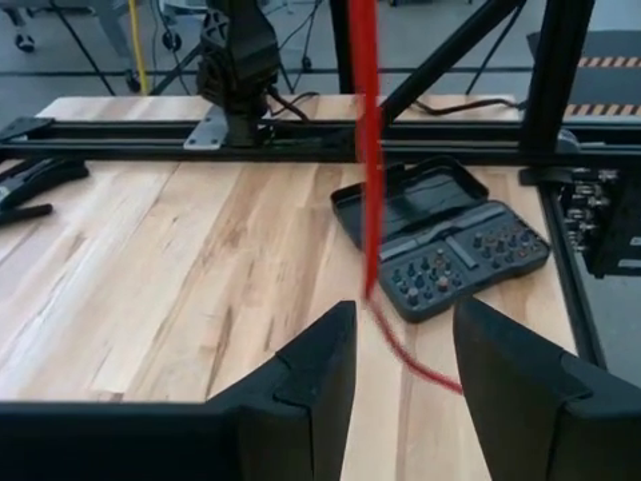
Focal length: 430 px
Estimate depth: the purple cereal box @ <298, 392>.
There isn't a purple cereal box in this view.

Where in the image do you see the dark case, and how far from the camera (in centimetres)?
<440, 234>, 42.5 cm

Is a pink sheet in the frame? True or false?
false

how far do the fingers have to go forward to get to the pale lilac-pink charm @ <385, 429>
This photo doesn't show any pale lilac-pink charm.

